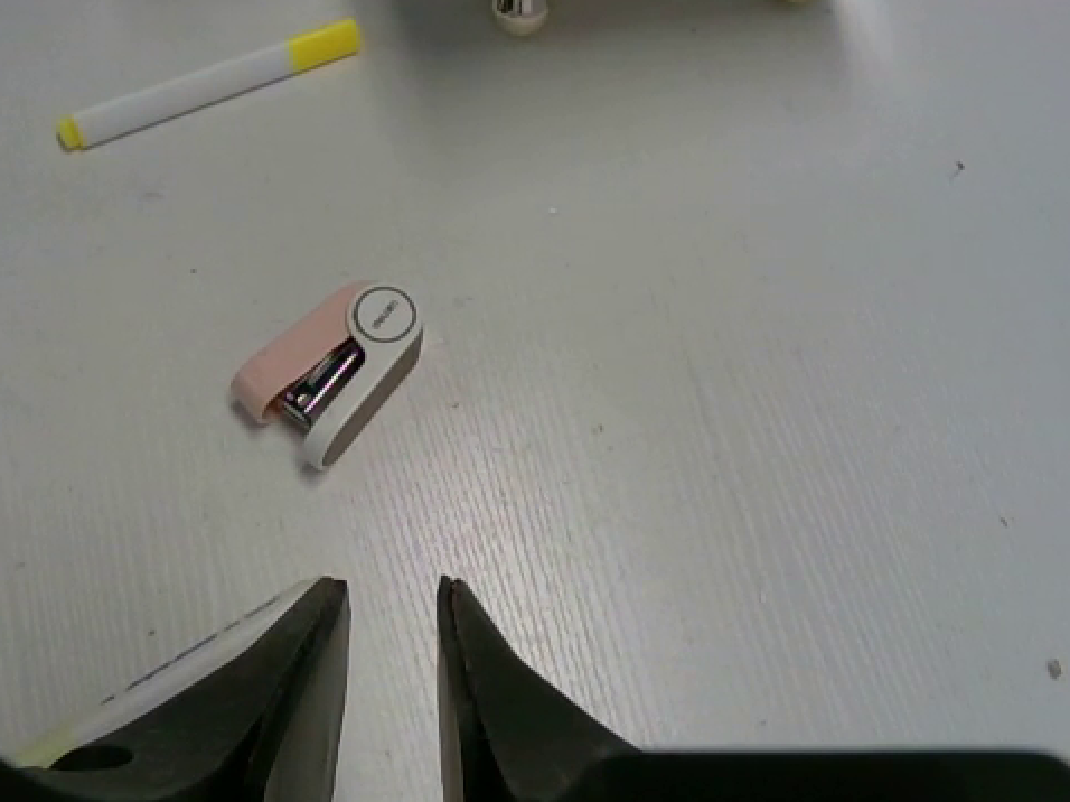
Q1. What would a ruler say the pink stapler at (334,366) is, lengthwise? [mm]
A1. End to end, the pink stapler at (334,366) spans about 58 millimetres.

Q2. The pink stapler at (334,366): how wide? [mm]
A2. The width across the pink stapler at (334,366) works out to 39 millimetres.

Q3. Estimate how far from the lens the pink stapler at (334,366) is. [mm]
A3. By my estimate, the pink stapler at (334,366) is 296 millimetres from the camera.

